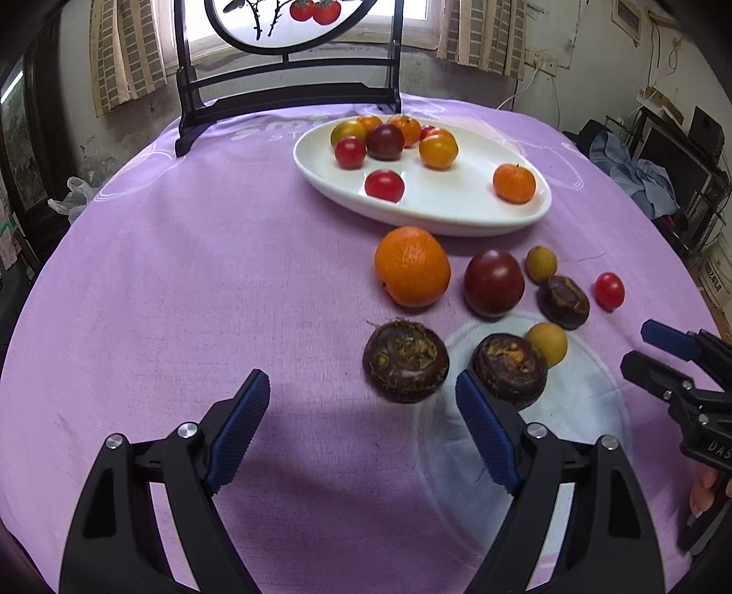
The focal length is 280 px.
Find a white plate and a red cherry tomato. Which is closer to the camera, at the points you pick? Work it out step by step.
White plate: pixel (456, 201), depth ≈ 23.1 cm
Red cherry tomato: pixel (384, 184), depth ≈ 19.3 cm
Compare the depths: 19.3 < 23.1
Closer: red cherry tomato
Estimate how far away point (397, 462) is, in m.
0.113
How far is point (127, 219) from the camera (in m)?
0.210
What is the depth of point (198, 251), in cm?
18.7
